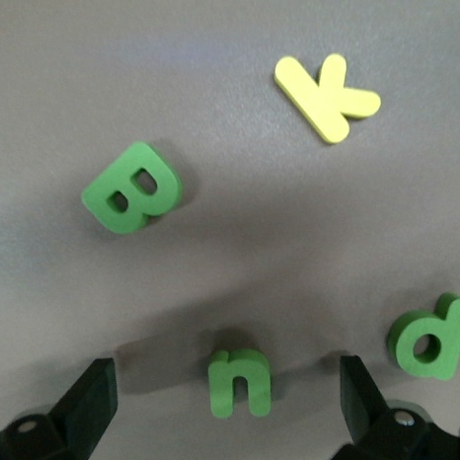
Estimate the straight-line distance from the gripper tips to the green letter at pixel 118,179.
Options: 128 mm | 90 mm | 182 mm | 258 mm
90 mm
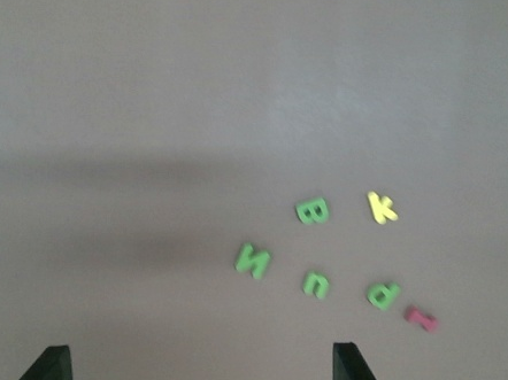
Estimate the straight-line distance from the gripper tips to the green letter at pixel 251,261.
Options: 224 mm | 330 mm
330 mm
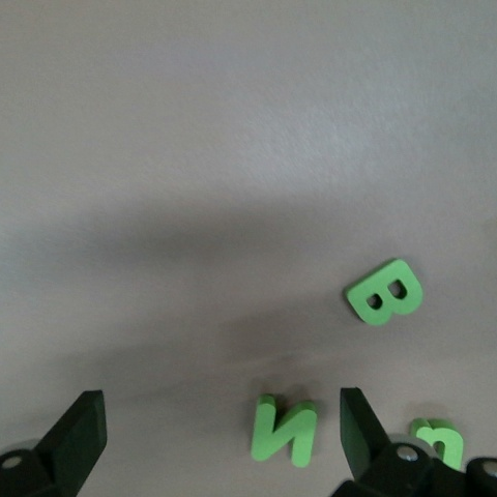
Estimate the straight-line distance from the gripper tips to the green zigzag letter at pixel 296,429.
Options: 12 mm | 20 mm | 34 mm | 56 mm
56 mm
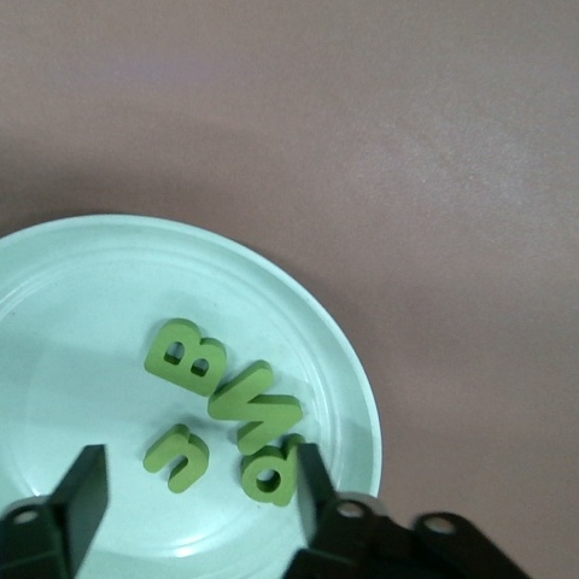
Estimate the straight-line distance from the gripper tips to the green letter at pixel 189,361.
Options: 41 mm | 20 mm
41 mm
